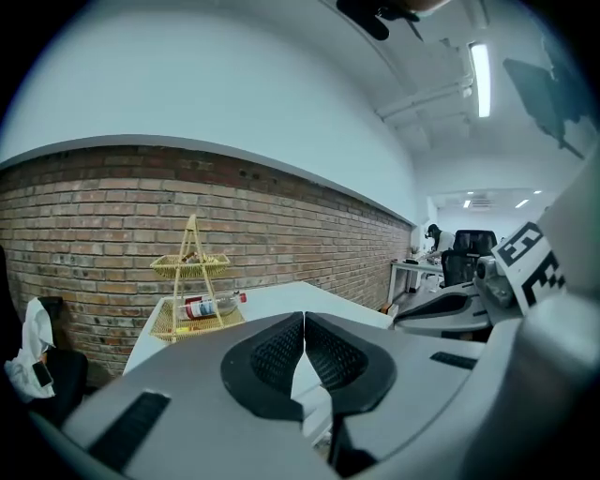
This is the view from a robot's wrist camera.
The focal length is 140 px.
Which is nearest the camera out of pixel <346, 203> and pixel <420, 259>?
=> Pixel <346, 203>.
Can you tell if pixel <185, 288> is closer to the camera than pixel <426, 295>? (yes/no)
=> Yes.
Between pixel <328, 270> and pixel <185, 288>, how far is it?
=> Approximately 92.8 cm.
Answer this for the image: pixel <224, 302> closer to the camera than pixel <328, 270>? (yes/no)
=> Yes.
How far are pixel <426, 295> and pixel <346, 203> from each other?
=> Approximately 271.3 cm.
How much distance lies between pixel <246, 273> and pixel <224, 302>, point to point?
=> Approximately 31.5 cm.
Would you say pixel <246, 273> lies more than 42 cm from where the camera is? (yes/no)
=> Yes.
